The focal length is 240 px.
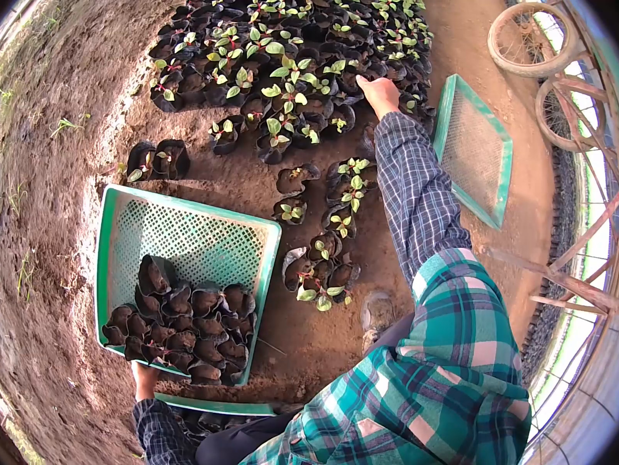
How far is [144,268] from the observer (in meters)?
0.417

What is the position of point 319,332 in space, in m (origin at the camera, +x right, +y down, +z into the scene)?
(0.028, 0.265, 0.594)

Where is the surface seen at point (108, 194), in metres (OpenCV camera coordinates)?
(-0.452, -0.091, 0.394)

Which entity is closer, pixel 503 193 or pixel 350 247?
pixel 350 247

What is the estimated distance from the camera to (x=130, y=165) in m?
0.383

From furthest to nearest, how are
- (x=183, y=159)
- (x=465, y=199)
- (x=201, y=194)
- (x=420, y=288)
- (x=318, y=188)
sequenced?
(x=465, y=199), (x=318, y=188), (x=201, y=194), (x=183, y=159), (x=420, y=288)

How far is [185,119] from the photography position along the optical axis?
0.462 m

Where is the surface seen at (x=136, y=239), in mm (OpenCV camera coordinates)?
(-408, 13, 458)

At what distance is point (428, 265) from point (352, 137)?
17.82 inches

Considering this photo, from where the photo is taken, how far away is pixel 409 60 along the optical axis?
0.571 m

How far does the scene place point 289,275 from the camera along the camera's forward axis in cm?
52.2

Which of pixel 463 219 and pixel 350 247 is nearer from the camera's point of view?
pixel 350 247

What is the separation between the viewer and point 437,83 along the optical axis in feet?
2.326

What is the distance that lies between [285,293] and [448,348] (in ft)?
1.513

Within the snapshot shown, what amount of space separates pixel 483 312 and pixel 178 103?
630mm

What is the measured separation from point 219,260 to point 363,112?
527 mm

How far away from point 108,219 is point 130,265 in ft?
0.418

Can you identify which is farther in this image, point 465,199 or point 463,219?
point 463,219

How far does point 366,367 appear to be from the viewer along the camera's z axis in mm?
220

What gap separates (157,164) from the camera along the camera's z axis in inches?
15.87

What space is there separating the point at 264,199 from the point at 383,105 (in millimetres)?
330

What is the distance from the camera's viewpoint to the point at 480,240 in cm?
80.3

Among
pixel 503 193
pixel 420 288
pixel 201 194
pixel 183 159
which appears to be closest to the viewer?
pixel 420 288
